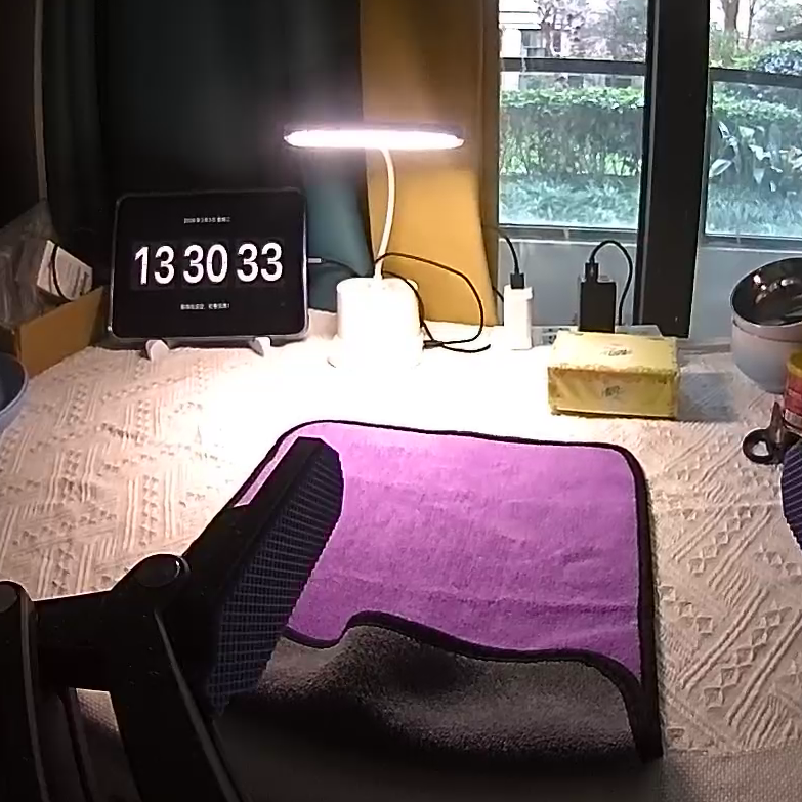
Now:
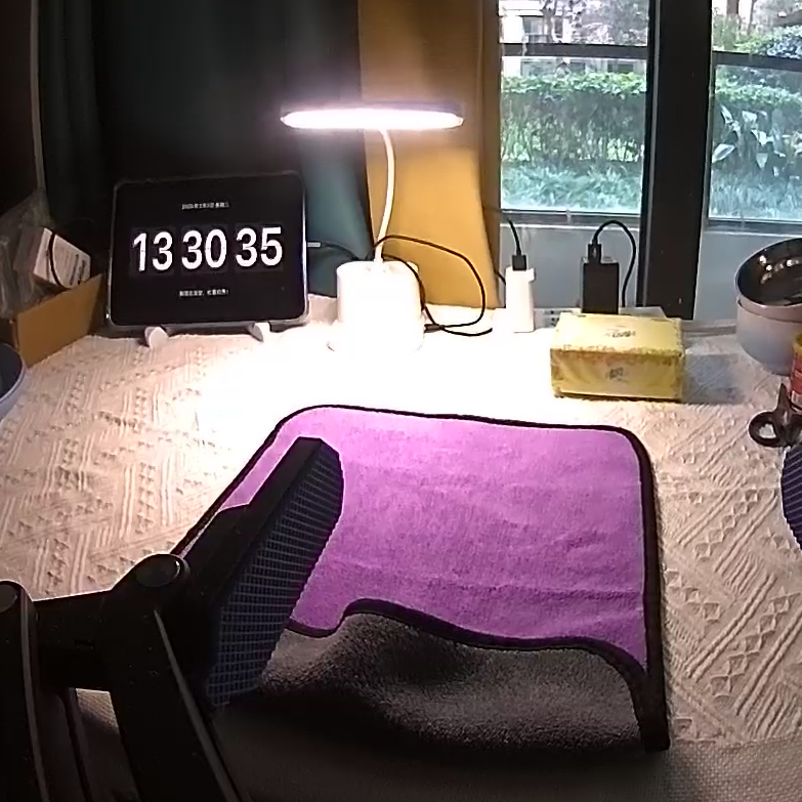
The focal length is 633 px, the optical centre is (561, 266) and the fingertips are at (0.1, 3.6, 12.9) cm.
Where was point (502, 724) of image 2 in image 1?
[501, 733]
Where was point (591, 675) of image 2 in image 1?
[587, 686]
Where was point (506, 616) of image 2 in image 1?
[504, 628]
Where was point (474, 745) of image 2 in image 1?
[473, 752]
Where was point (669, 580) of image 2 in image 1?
[663, 594]
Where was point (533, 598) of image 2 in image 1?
[530, 611]
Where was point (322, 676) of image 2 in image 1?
[325, 686]
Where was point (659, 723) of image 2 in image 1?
[652, 733]
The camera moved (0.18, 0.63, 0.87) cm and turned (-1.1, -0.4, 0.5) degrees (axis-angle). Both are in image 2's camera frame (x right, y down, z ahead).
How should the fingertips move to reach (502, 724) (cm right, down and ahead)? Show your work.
Match in image 1: (501, 733)
Lens distortion: too large to triangulate
Depth ~ 22.0 cm
Right of the camera ~ -2.6 cm
Down from the camera ~ 19.8 cm
From the fingertips = (right, down, depth) - fingertips = (-2.6, 19.8, 22.0) - (0.1, 3.6, 12.9) = (-2.7, 16.2, 9.1) cm
Would closing now pinch that exact spot? no
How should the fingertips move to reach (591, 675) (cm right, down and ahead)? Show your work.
Match in image 1: (587, 686)
Lens distortion: too large to triangulate
Depth ~ 25.7 cm
Right of the camera ~ 1.4 cm
Down from the camera ~ 19.6 cm
From the fingertips = (right, down, depth) - fingertips = (1.4, 19.6, 25.7) - (0.1, 3.6, 12.9) = (1.3, 16.0, 12.8) cm
Would closing now pinch that exact spot? no
